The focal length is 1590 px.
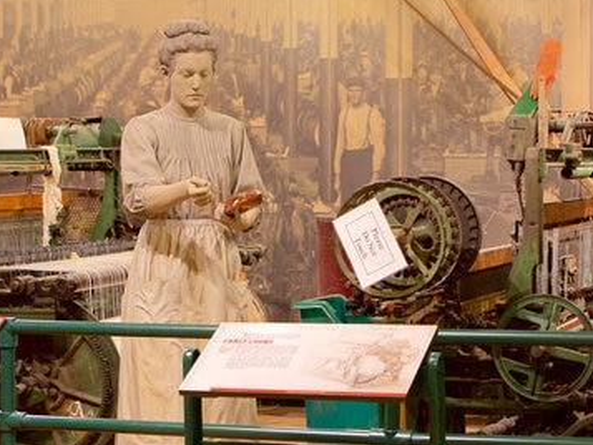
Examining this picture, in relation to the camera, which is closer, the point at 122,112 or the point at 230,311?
the point at 230,311

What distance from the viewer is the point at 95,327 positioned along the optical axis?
4.60 meters

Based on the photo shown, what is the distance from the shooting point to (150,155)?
5518 mm

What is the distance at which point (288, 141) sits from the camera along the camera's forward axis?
27.1 feet

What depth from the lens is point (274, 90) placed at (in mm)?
8295

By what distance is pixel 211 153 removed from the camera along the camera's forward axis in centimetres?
564

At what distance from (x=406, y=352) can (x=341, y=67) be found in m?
4.19

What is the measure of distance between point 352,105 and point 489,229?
0.96 metres

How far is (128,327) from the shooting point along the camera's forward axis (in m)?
4.56

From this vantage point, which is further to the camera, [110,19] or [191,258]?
[110,19]

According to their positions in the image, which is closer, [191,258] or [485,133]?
[191,258]

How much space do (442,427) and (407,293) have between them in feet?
3.15

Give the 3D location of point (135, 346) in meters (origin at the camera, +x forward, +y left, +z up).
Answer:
(5.53, 0.55, -0.42)

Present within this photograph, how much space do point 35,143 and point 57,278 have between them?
5.81 ft

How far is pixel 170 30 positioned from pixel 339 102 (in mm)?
2582

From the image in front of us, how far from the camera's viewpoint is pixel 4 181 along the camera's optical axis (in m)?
9.16

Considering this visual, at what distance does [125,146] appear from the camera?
5.53 metres

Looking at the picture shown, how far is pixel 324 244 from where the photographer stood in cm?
756

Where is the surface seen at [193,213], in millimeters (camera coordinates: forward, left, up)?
(5614, 356, 31)

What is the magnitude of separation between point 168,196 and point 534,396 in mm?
1391

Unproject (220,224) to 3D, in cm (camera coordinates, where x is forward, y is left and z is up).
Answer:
(563, 26, -1)
